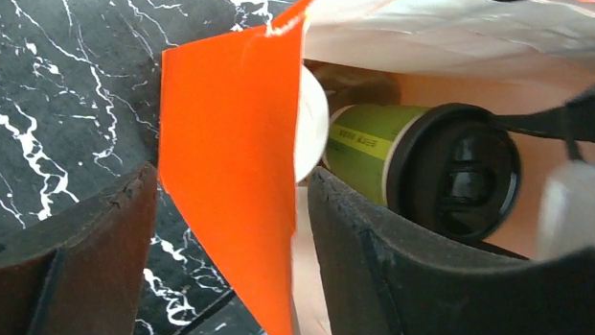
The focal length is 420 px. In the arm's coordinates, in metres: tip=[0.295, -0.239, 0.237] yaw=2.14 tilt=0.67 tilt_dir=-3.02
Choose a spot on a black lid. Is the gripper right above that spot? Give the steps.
Black lid: at (454, 167)
Going straight down, the gripper lands at: (148, 70)
Error right in the image ≈ 0.138 m
Error up in the image ≈ -0.030 m
Image right, in the arm's axes = (cos(yaw), sin(yaw)) = (cos(2.14), sin(2.14)) = (-0.539, 0.842)
Image up, in the arm's axes = (-sin(yaw), cos(yaw)) = (-0.842, -0.539)
Move = error right × image right + error up × image up = 0.138 × (-0.539, 0.842) + (-0.030) × (-0.842, -0.539) = (-0.049, 0.132) m
Goal = tip + move = (0.295, -0.239) + (-0.049, 0.132) = (0.246, -0.107) m
Length of the move = √((-0.049)² + 0.132²) = 0.141 m
Lined up (within 0.02 m)? 0.141 ≥ 0.02, so no
